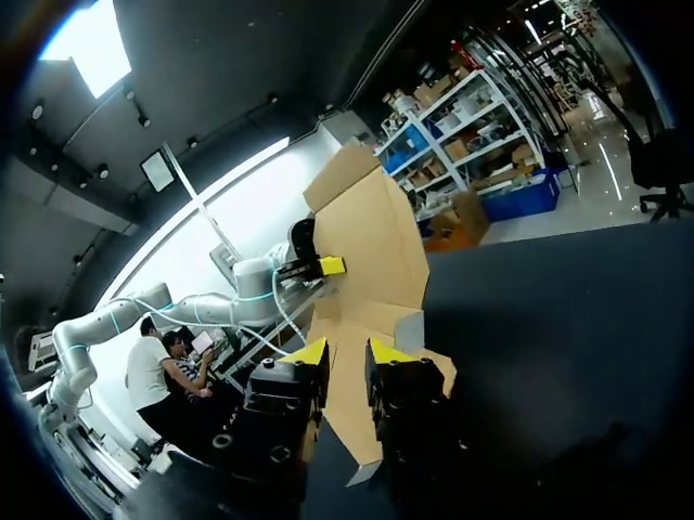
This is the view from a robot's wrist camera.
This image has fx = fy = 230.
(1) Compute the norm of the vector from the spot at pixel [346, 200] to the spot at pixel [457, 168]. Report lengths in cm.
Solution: 282.8
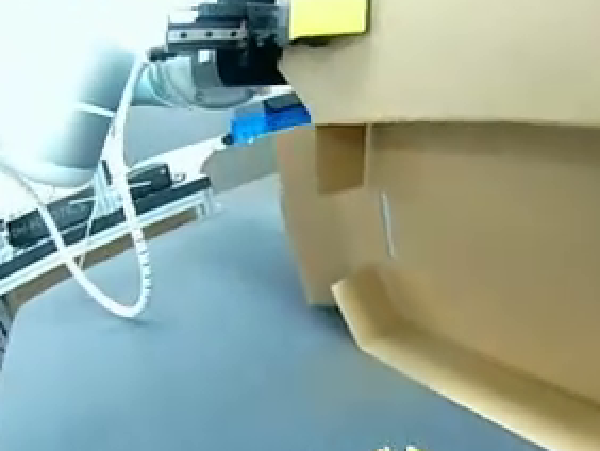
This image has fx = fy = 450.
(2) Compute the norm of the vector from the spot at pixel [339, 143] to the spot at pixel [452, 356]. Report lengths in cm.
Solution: 14.0
